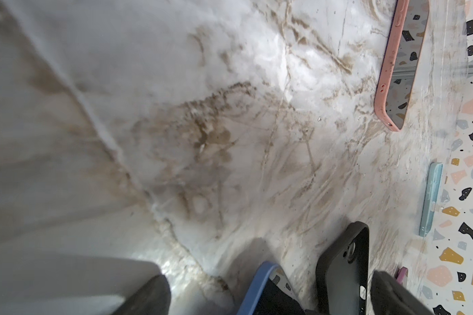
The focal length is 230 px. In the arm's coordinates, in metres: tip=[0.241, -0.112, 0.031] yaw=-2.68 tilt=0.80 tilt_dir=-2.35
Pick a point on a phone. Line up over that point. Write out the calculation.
Phone: pixel (411, 15)
Spot straight below the gripper: (221, 254)
Error right in the image ≈ 0.229 m
Error up in the image ≈ 0.151 m
Image right, in the arm's axes = (cos(yaw), sin(yaw)) = (cos(-2.68), sin(-2.68)) = (-0.895, -0.445)
Image up, in the arm's axes = (-sin(yaw), cos(yaw)) = (0.445, -0.895)
Move = error right × image right + error up × image up = 0.229 × (-0.895, -0.445) + 0.151 × (0.445, -0.895) = (-0.138, -0.237) m
Goal = tip + move = (0.241, -0.112) + (-0.138, -0.237) = (0.103, -0.349) m
Length of the move = √((-0.138)² + (-0.237)²) = 0.274 m
Lined up already (within 0.02 m)? 0.274 ≥ 0.02, so no
